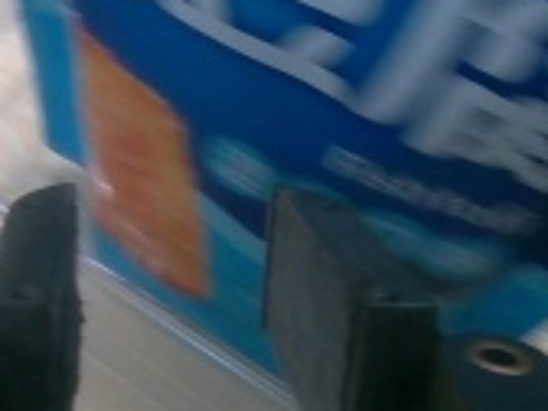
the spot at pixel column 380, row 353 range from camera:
8 cm
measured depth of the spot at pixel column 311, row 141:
14 cm
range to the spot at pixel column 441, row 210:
14 cm
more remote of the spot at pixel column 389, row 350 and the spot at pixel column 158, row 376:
The spot at pixel column 158, row 376
